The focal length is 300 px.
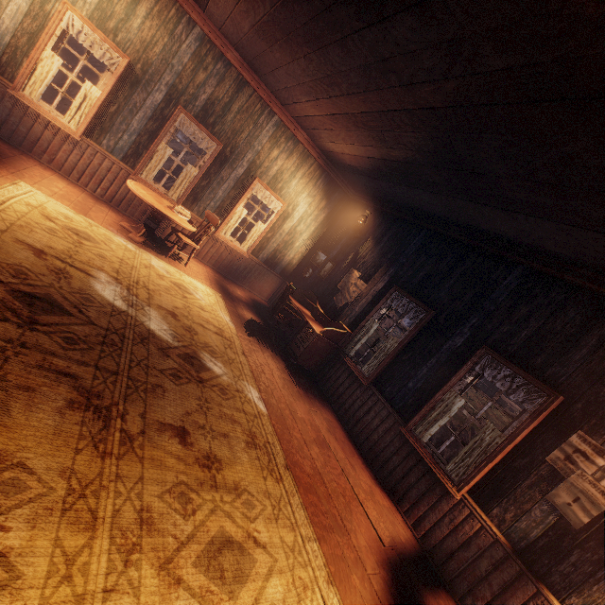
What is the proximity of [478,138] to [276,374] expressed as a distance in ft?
13.6

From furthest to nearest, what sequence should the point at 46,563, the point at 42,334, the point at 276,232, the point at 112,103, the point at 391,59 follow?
1. the point at 276,232
2. the point at 112,103
3. the point at 391,59
4. the point at 42,334
5. the point at 46,563

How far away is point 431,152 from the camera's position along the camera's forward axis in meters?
4.07

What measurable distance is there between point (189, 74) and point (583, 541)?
8.79 m

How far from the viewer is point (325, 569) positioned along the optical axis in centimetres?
242

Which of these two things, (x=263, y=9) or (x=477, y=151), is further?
(x=263, y=9)

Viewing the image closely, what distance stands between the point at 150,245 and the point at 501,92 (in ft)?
18.9

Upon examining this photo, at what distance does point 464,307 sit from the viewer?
4.79 m

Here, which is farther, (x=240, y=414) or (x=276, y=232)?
(x=276, y=232)

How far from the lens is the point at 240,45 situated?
5512 mm

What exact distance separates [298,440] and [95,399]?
239 centimetres

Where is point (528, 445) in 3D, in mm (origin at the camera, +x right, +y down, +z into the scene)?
(2627, 1662, 3510)

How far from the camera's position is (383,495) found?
414 centimetres

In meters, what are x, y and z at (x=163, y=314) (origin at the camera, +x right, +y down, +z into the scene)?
(-1.82, 0.15, 3.95)

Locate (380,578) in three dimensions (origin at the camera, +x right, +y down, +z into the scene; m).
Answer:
(0.73, 2.56, 2.81)

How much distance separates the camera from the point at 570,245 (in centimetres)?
365

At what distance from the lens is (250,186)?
716cm

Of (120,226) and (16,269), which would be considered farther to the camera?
(120,226)

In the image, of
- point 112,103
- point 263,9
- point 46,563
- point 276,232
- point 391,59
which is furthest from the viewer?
point 276,232

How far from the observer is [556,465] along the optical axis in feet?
10.8

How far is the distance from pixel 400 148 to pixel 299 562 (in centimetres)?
509

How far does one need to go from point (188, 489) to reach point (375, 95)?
468cm

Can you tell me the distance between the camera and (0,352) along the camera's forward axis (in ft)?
6.64
